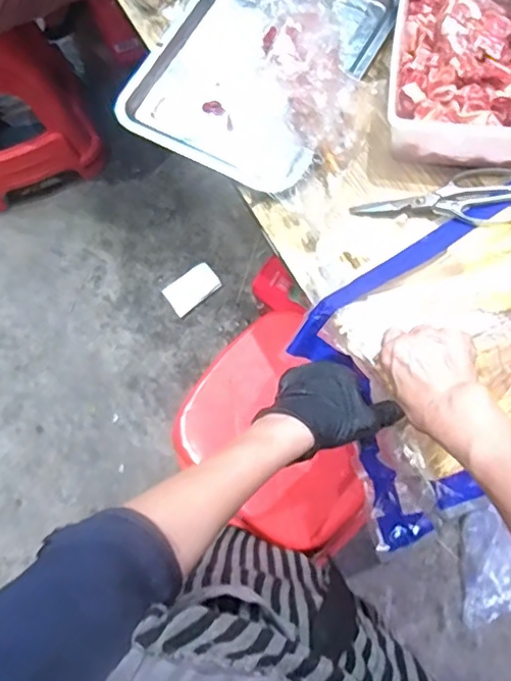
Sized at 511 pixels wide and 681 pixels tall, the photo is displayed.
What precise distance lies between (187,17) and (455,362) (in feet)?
1.833

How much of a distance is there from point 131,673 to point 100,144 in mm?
1315

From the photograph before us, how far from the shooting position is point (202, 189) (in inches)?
56.54

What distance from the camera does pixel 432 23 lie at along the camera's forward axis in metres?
0.656

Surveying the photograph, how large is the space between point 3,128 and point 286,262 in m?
1.168

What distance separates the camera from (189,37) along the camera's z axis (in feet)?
2.339

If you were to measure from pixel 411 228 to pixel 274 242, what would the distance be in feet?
0.510

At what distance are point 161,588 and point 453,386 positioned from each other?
0.815ft

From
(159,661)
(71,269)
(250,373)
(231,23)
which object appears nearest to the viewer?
(159,661)

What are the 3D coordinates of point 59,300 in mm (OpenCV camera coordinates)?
(-466, -99, 1391)

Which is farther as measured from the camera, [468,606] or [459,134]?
[468,606]

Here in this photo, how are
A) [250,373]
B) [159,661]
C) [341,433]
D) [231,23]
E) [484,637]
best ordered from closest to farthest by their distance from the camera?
[159,661], [341,433], [231,23], [250,373], [484,637]

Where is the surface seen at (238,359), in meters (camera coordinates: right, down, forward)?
(-0.024, 0.024, 0.822)

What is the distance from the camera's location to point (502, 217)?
2.001ft

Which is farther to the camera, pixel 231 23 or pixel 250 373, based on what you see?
pixel 250 373

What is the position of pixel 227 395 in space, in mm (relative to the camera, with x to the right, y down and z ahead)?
(-38, 73, 827)

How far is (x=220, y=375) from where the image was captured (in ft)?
2.699

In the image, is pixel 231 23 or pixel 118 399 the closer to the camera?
pixel 231 23

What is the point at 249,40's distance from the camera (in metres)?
0.709

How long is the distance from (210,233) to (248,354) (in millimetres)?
641

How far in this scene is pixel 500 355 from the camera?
0.557m

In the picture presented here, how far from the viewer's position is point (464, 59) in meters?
0.624

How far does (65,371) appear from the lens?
1349mm
